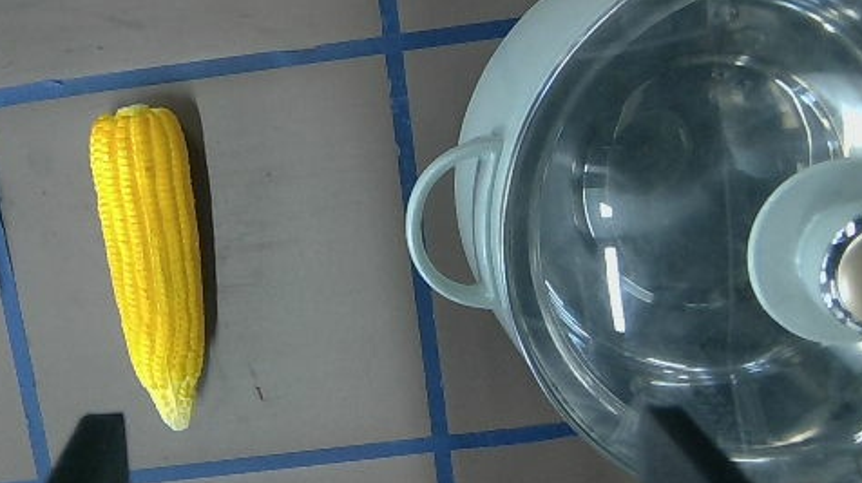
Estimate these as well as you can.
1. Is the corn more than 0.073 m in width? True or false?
False.
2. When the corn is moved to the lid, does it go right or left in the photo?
Right.
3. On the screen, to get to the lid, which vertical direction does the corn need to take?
Up.
